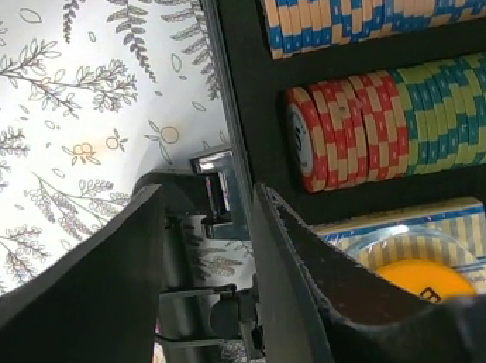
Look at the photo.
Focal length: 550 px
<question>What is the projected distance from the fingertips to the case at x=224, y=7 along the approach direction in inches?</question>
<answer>3.0 inches</answer>
